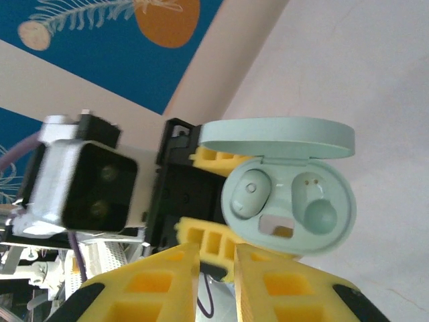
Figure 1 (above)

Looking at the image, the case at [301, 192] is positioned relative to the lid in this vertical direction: down.
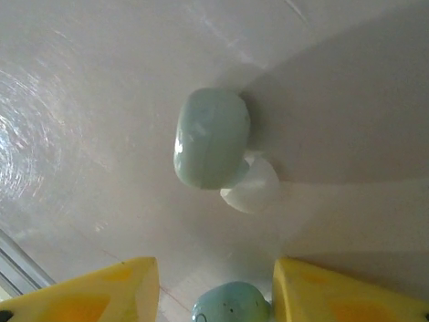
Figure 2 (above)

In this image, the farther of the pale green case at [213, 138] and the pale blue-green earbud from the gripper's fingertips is the pale green case.
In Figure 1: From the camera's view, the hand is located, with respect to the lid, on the left.
